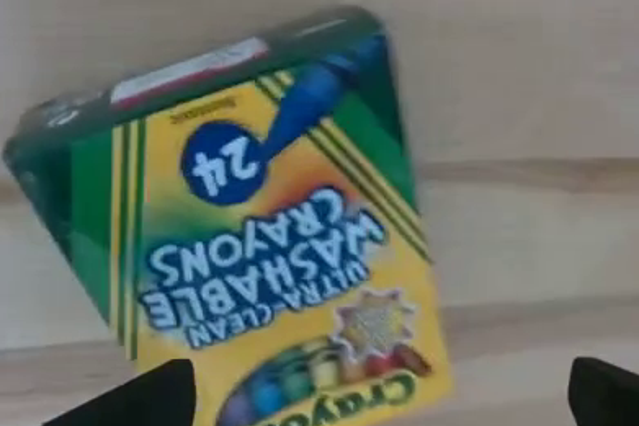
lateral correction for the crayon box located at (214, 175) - Left
